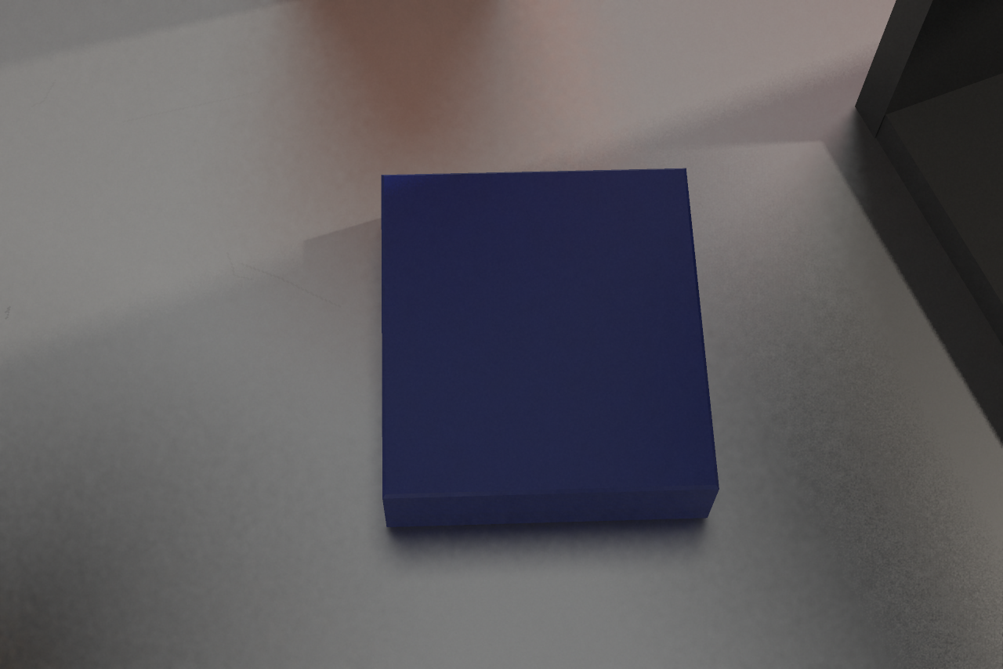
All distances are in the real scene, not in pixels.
### How far is it from the spot at pixel (590, 241) over to the spot at pixel (590, 281)? Tell me briefly.
About 0.011 metres.

### How far is it from the spot at pixel (154, 211) over to the box located at (542, 349)? Tell me briefly.
About 0.117 metres.

### How far is it from the spot at pixel (667, 510) over to the spot at pixel (548, 315)? Tell me briefly.
About 0.055 metres.

### How far is it from the spot at pixel (599, 266) over to the spot at pixel (1002, 400)? Tell me briefly.
About 0.110 metres.

